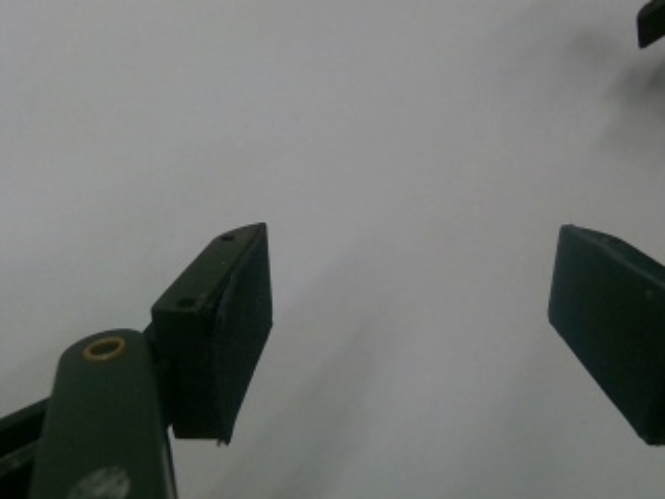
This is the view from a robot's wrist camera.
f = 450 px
range offset point x=50, y=323 behind point x=202, y=400 (m) = 0.09
Euclidean distance point x=580, y=190 to point x=50, y=323 (m) = 0.25
point x=50, y=240 observed depth (m) = 0.18
point x=402, y=165 camera range (m) = 0.22
point x=402, y=165 → point x=50, y=240 length (m) = 0.15
